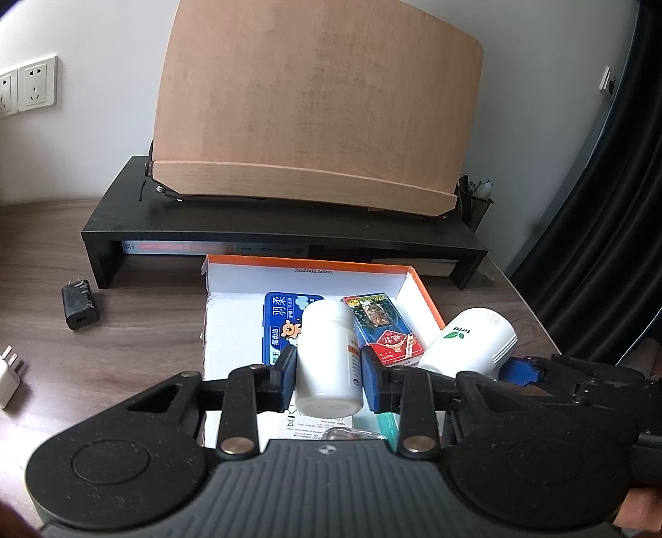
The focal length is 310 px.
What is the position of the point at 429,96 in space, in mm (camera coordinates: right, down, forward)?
(125, -234, 322)

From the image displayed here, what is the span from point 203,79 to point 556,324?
2.904ft

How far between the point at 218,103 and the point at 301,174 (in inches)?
4.72

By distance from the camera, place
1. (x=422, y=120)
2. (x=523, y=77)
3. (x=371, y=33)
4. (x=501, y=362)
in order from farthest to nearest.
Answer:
1. (x=523, y=77)
2. (x=422, y=120)
3. (x=371, y=33)
4. (x=501, y=362)

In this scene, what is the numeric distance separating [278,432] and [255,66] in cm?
33.7

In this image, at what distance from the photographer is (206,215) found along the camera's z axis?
0.286 meters

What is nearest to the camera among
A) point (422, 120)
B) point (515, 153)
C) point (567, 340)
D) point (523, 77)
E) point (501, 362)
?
point (501, 362)

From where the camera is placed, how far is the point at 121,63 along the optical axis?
274 millimetres

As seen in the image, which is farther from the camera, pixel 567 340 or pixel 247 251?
pixel 567 340

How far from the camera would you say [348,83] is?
293mm

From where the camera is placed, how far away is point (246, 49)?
0.799ft

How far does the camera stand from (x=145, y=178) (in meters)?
0.312

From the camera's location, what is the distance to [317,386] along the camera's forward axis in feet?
0.408

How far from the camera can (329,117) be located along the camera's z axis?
0.307 meters

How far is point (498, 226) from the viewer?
0.690 meters

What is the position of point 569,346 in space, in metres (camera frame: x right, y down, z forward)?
(0.651, 0.174, 0.639)

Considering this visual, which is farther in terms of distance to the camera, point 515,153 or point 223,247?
point 515,153

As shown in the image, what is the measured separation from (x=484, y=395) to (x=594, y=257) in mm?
771

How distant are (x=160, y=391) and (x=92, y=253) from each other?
9.96 inches

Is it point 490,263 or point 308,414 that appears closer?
point 308,414

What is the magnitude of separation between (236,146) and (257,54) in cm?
10.5

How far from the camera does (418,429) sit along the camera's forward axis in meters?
0.066

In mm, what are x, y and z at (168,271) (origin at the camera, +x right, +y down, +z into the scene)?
(-184, -13, 319)
